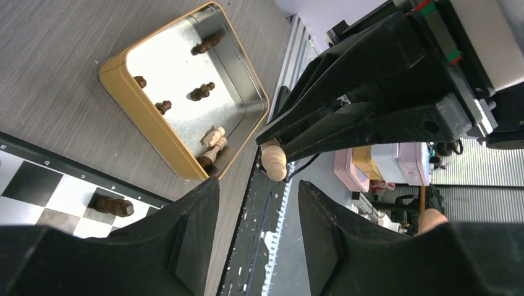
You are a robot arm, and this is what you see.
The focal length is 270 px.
> Left or right of the claw is the black-and-white checked board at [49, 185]?
[A] left [B] right
A
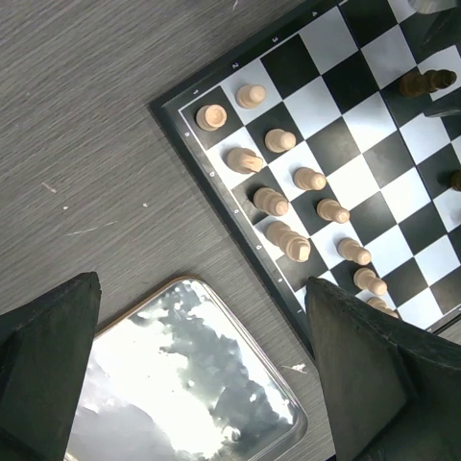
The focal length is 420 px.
> Left or right of the claw is the board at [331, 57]?
[A] right [B] left
A
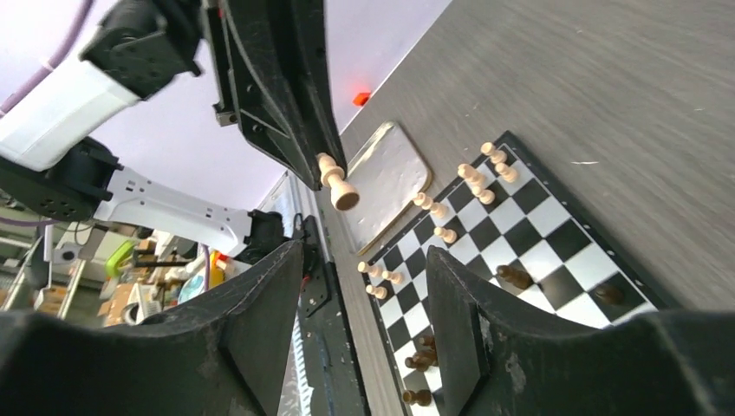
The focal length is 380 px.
> Left or right of the claw is the board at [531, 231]?
[A] right [B] left
A
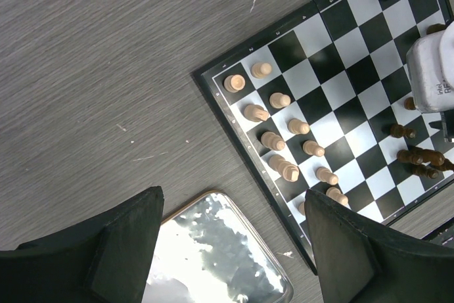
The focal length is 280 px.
> Left or right of the claw is the board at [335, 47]?
[A] left [B] right
B
